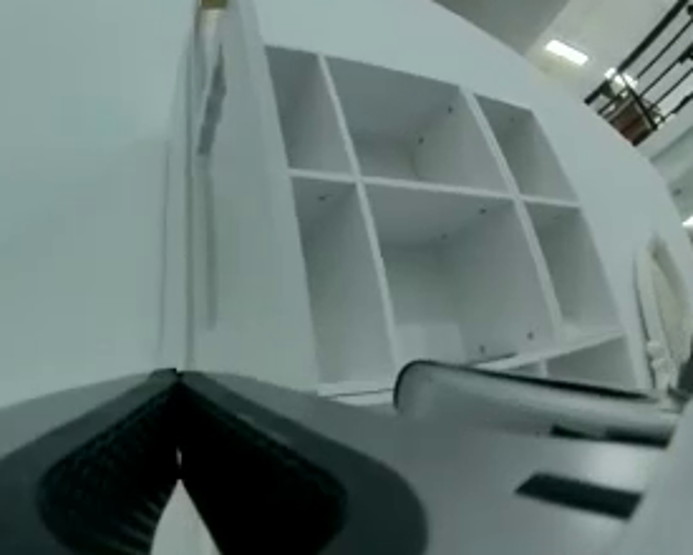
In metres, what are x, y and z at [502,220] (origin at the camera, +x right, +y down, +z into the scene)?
(0.345, -0.111, 0.886)

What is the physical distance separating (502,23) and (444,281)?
5.21 metres

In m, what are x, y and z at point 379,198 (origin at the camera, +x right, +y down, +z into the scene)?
(0.063, -0.142, 0.724)

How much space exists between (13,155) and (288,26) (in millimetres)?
1008

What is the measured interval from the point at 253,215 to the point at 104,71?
0.94 meters

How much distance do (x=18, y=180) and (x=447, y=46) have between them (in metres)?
1.72

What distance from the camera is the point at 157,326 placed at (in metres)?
0.67

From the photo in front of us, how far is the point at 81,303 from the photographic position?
1.991ft

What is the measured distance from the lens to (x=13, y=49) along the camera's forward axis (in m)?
0.64

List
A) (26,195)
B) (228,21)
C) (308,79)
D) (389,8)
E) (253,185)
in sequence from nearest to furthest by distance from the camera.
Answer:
(253,185)
(228,21)
(26,195)
(308,79)
(389,8)

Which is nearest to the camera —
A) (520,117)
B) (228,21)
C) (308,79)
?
(228,21)

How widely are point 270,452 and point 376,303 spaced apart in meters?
0.53

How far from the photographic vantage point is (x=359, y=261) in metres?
0.66

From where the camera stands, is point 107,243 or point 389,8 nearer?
point 107,243

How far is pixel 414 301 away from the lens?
0.96m

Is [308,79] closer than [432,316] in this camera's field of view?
Yes

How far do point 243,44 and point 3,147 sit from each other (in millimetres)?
766

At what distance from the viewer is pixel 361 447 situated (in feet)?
0.28

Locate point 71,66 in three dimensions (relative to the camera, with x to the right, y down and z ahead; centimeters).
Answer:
(-69.4, -55.4, 71.9)

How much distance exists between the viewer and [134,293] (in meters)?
0.67

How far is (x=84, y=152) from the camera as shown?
0.68 m

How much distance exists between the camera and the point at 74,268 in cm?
61.3
